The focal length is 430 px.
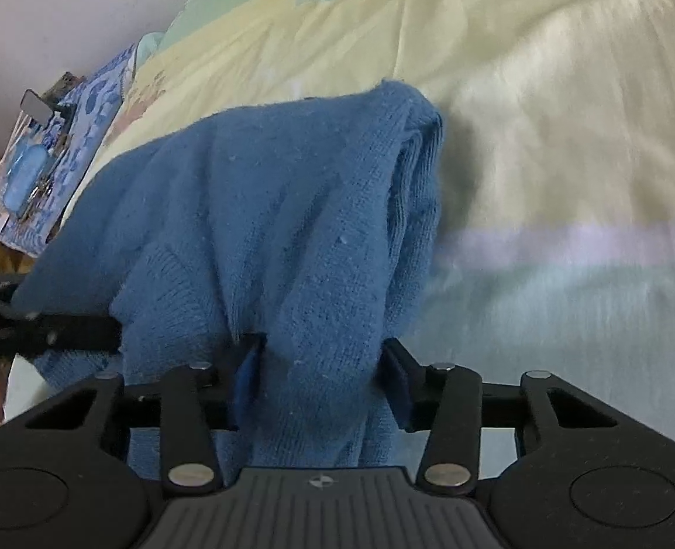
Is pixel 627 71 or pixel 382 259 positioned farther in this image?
pixel 627 71

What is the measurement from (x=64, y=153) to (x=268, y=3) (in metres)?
0.494

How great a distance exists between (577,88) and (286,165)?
135mm

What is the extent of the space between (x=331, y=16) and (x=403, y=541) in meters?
0.339

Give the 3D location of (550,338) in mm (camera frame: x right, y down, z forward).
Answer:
(72, 22, 133)

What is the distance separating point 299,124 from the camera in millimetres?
138

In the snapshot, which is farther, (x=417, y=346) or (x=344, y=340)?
(x=417, y=346)

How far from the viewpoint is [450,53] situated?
0.209 metres

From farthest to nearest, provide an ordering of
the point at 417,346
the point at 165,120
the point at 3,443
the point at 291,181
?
the point at 165,120, the point at 417,346, the point at 291,181, the point at 3,443

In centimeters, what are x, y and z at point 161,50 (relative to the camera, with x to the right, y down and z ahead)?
(-24.0, -30.3, 50.2)

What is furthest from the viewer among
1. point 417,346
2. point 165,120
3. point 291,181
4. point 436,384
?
point 165,120

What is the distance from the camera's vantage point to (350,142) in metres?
0.125

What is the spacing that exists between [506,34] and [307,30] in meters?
0.174

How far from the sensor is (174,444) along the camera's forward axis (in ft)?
0.212

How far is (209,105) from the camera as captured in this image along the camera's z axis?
1.124ft

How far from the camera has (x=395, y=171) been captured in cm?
12.8

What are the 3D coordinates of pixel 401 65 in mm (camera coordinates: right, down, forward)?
(38, -119, 227)

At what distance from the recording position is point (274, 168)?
13.6cm

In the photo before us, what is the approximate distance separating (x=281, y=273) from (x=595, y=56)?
0.569 ft

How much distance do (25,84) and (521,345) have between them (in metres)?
1.407

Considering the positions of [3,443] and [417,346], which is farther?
[417,346]

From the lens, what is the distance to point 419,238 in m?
0.135

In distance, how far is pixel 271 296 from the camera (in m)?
0.125
